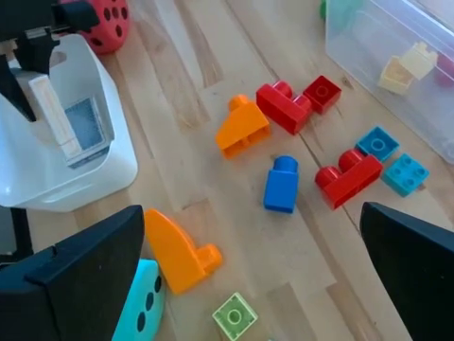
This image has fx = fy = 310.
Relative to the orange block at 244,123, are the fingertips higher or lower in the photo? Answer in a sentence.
The fingertips are lower in the photo.
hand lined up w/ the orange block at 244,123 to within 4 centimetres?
Yes
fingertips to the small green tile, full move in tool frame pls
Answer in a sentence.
Reaching the small green tile means the fingers travel 0.9 centimetres left, 18.5 centimetres down and 13.9 centimetres forward.
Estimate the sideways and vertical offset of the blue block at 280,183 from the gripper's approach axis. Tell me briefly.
Move the gripper 4.1 centimetres right and 7.2 centimetres down.
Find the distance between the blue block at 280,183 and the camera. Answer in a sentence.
The camera sees the blue block at 280,183 at a depth of 32.5 centimetres.
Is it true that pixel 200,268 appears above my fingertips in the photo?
No.
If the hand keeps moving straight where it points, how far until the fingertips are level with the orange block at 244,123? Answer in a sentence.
The fingertips would draw even with the orange block at 244,123 after a forward move of 25.5 centimetres.
